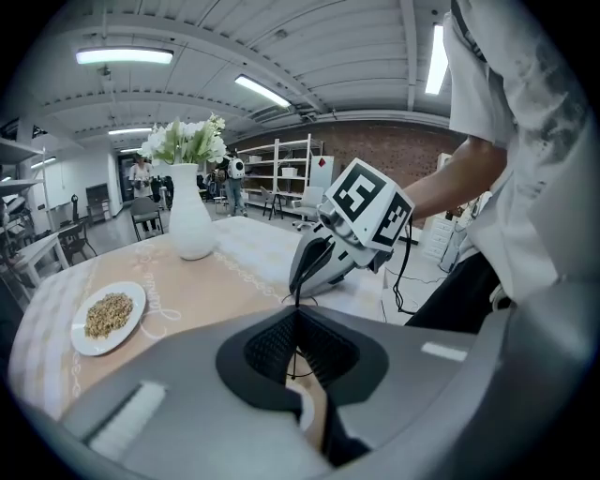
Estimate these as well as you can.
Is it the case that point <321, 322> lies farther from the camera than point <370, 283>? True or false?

false

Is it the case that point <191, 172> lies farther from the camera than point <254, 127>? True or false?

false

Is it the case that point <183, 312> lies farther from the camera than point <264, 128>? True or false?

false

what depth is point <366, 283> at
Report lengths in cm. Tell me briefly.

Somewhere near 25.4cm.

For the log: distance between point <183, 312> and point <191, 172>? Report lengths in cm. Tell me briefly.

25.2cm or so.

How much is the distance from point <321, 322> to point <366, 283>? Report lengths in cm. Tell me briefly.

About 21.8cm.

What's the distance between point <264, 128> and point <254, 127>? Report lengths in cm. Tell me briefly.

Estimated: 37.0cm.

